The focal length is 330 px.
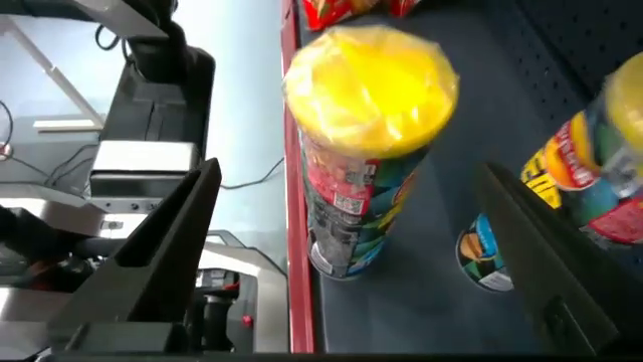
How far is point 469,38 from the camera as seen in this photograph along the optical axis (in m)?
0.48

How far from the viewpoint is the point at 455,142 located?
0.39 metres

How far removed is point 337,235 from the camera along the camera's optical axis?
0.19 metres

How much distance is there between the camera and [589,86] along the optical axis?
1.165 feet

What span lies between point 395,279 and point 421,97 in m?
0.23

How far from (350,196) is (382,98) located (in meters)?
0.05

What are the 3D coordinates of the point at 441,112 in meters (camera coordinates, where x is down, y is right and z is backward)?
(-0.024, 0.044, -0.117)

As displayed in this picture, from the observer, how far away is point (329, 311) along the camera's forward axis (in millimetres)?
291

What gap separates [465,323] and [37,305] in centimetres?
43.8

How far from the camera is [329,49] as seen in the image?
130 millimetres

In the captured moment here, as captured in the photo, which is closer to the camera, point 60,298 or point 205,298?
point 60,298

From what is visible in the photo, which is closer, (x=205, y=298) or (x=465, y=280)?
(x=465, y=280)

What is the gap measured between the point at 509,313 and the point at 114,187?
0.51m

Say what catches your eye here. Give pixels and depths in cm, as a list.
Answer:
- back can [603,182]: 15.1 cm

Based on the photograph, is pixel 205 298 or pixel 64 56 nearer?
pixel 205 298

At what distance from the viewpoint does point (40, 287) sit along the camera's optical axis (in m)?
0.35

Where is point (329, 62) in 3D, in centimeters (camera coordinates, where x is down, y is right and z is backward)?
(-4.5, 0.4, -12.6)

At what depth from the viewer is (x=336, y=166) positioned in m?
0.13
